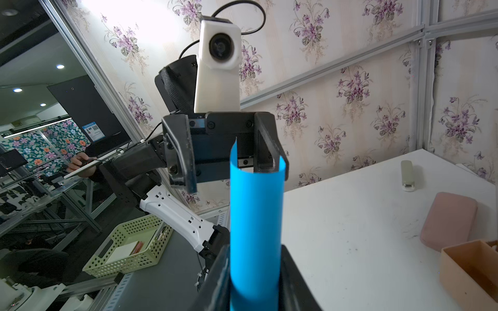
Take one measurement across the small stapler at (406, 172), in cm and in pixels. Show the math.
Physical span ≈ 10.5 cm
Opposite edges: (405, 160), (409, 191)
Span in the image = sqrt((409 - 405)^2 + (191 - 160)^2) = 31 px
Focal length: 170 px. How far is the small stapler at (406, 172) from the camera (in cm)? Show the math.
Depth = focal length * physical span / span in the image = 170 * 10.5 / 31 = 57.6 cm
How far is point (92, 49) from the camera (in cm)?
56.6
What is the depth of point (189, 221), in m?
0.453
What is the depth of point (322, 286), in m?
0.413
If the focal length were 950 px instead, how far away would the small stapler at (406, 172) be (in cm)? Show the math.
Depth = focal length * physical span / span in the image = 950 * 10.5 / 31 = 321.8 cm
